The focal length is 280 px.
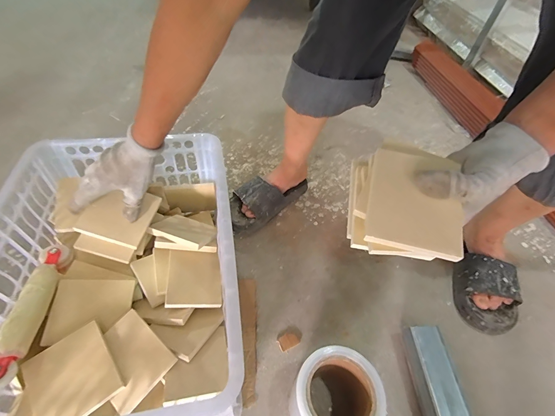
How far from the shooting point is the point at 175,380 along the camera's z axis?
0.35 meters

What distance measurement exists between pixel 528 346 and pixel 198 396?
1.822ft

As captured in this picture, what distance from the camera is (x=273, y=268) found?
22.77 inches

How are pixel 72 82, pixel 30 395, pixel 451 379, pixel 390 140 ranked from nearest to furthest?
1. pixel 30 395
2. pixel 451 379
3. pixel 390 140
4. pixel 72 82

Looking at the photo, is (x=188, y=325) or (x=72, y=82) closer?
(x=188, y=325)

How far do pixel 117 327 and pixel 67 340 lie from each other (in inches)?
2.22

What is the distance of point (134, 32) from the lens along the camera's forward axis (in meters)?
1.43

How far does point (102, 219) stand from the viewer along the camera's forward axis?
1.442 feet

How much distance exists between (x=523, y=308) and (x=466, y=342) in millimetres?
144

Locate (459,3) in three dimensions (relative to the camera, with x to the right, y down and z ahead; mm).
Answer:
(938, -1056, 1463)

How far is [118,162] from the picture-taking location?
39.3 centimetres

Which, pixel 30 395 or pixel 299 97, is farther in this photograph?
pixel 299 97

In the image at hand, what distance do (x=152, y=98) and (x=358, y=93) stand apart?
33.5 centimetres

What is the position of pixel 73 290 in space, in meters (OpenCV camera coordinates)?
(-0.289, 0.117, 0.401)

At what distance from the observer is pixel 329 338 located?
499 millimetres

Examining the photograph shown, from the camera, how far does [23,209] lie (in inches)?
16.92

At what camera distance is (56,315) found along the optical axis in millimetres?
385

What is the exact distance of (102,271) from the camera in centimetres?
43.4

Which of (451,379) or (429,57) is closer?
(451,379)

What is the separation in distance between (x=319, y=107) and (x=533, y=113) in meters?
0.29

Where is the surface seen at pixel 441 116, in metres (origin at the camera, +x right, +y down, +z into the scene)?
(0.605, -0.339, 1.050)

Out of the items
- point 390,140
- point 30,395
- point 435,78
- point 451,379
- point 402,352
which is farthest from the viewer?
point 435,78

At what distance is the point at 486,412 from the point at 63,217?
0.73m
